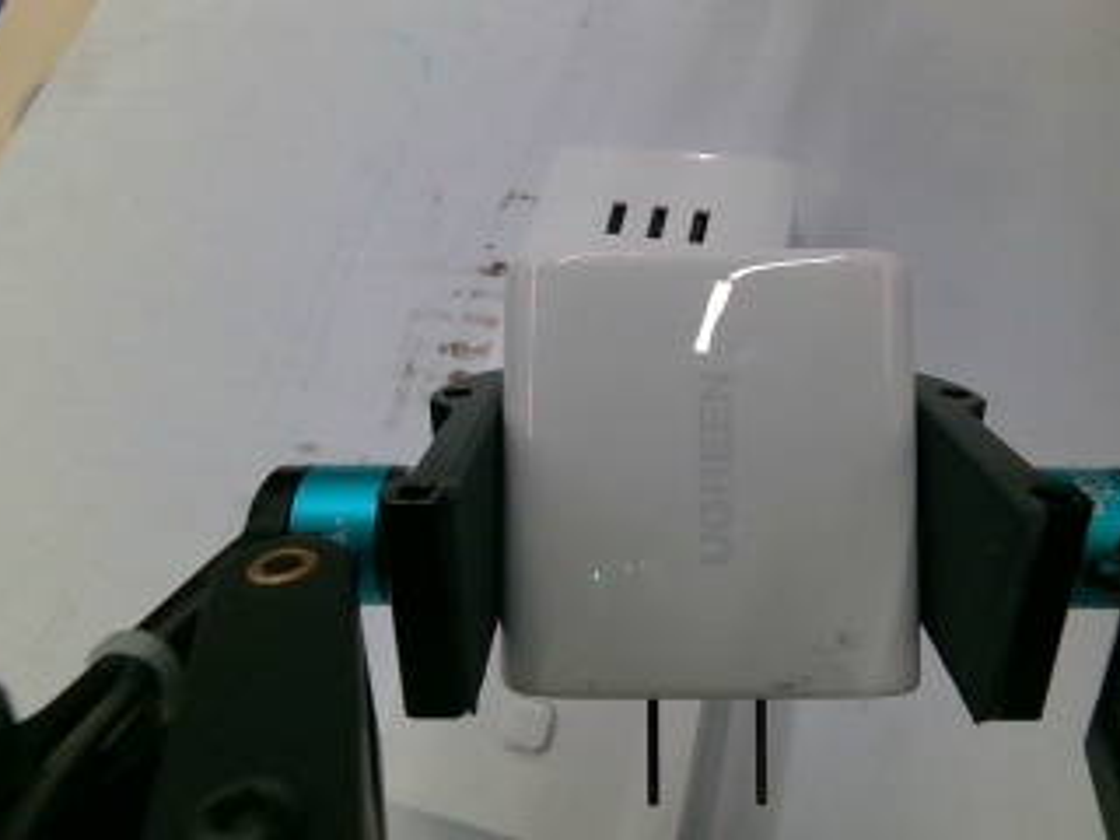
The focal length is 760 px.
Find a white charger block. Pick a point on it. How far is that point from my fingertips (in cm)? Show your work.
Where the fingertips would meet: at (694, 470), depth ≈ 11.4 cm
White charger block: at (715, 568), depth ≈ 8.4 cm
Ahead = object depth − fingertip depth = 8.4 − 11.4 = -3.0 cm
Right of the fingertips ≈ 0.0 cm
Down from the fingertips ≈ 0.9 cm
Straight-line distance = √(ahead² + right² + down²) = √((-3.0)² + 0.0² + 0.9²) = 3.1 cm
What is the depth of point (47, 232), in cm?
33.4
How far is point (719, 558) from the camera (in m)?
0.08
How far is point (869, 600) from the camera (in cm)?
8.3
